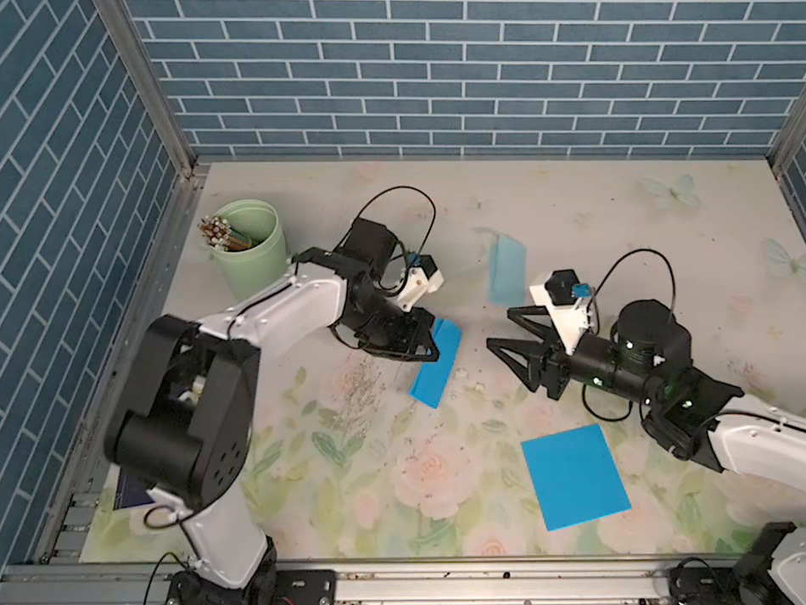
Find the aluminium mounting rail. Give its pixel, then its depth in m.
(588, 600), 0.760 m
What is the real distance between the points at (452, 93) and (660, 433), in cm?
70.9
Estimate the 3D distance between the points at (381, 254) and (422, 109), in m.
0.455
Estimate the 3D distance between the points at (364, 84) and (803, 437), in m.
0.862
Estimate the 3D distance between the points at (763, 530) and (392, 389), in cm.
50.6
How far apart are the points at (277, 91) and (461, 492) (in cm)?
73.4
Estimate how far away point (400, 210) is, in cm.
115.6
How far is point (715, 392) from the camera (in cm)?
63.4
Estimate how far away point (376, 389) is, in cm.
92.7
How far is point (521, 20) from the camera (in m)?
1.033
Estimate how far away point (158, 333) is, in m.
0.500
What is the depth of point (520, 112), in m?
1.185
